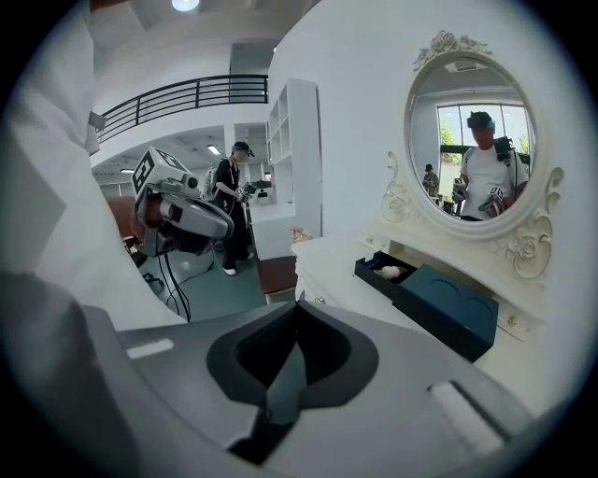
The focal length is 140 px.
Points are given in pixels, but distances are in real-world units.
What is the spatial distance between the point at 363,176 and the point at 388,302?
2.064ft

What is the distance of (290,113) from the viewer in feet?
2.813

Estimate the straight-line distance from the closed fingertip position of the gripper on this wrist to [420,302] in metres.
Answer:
0.315

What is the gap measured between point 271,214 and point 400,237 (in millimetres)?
1007

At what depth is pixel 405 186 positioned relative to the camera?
0.469 metres

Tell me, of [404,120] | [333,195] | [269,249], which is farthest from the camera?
[269,249]

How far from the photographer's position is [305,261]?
1.791 feet

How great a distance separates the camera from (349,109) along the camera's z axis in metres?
0.625

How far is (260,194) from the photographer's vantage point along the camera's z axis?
2096 mm

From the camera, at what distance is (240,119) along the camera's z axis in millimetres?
2082

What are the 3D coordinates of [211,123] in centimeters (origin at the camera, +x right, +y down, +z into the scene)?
(-158.7, -206.4, 192.9)

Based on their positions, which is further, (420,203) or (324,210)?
(324,210)

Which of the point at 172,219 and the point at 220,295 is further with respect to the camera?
the point at 220,295

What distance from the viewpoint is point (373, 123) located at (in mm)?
522

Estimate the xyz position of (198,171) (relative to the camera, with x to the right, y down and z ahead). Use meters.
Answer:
(-2.751, -1.797, 3.216)

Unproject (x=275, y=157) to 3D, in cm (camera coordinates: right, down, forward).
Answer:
(-25.9, -88.0, 143.8)

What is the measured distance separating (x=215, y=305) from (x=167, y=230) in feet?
4.189

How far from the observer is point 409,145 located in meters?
0.418

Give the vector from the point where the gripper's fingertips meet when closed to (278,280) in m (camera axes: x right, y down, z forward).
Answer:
(-0.127, 0.249, 0.829)

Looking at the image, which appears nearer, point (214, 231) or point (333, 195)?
point (214, 231)

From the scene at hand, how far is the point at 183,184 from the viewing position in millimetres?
183

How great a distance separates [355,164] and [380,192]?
0.241 meters

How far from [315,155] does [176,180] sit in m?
1.069

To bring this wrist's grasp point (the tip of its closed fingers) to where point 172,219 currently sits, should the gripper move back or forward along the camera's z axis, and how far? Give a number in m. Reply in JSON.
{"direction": "forward", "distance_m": 0.045}

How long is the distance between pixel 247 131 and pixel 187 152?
1721 millimetres

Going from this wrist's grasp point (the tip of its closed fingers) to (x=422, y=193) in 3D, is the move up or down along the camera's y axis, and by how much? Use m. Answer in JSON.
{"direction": "up", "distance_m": 0.214}

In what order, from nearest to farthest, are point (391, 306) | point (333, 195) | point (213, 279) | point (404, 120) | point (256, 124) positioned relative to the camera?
point (391, 306) → point (404, 120) → point (333, 195) → point (213, 279) → point (256, 124)
